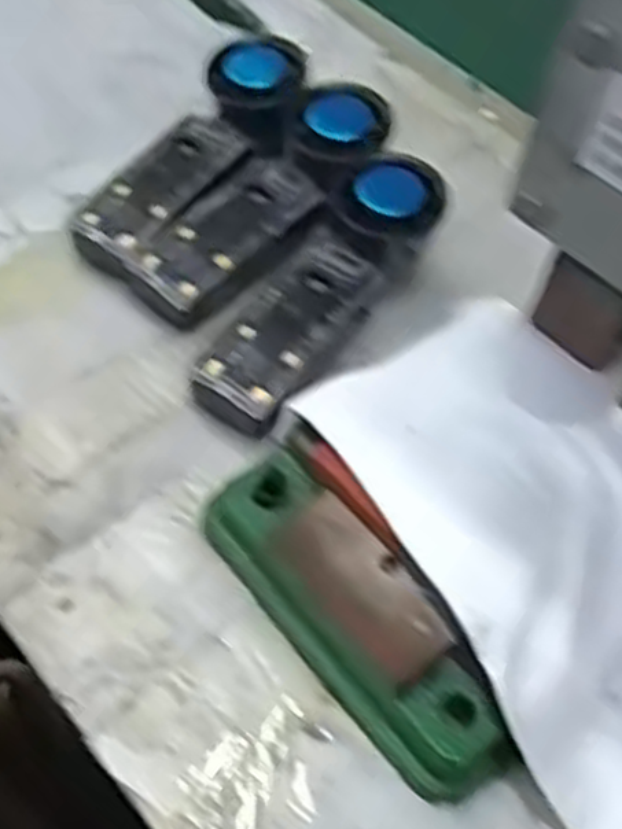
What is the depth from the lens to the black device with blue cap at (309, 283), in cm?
49.2
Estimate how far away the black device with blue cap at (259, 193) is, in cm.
51.8
